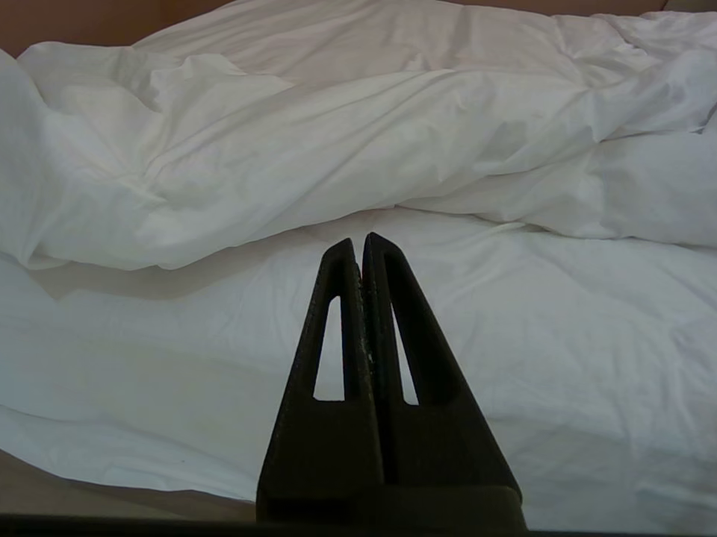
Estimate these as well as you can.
Camera distance of the point at x=86, y=422?
1) 1.000 meters
2) 1.692 meters
3) 0.591 meters
4) 0.349 meters
3
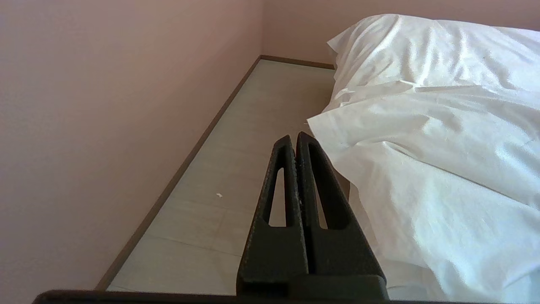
Camera distance of the point at x=192, y=201?
1) 1.172 meters
2) 0.574 meters
1
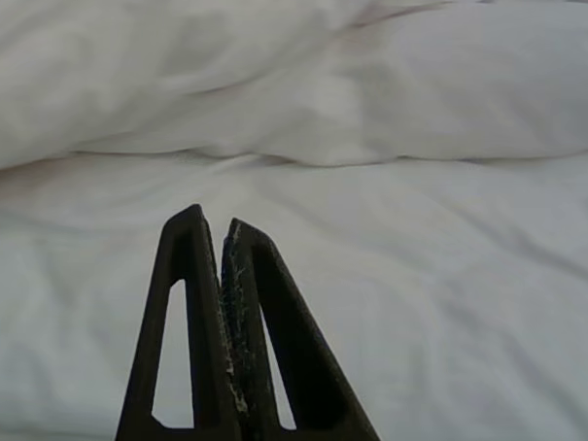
Camera distance of the point at x=306, y=1?
1) 0.569 meters
2) 1.244 meters
1
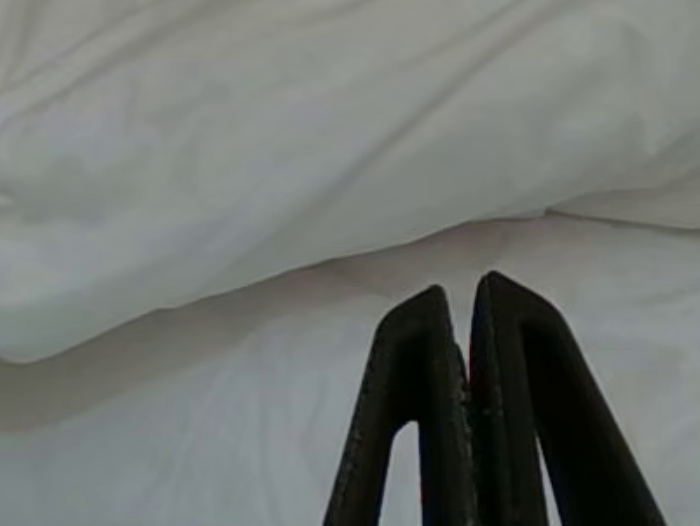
Camera distance of the point at x=154, y=486?
1) 0.496 meters
2) 0.274 meters
1
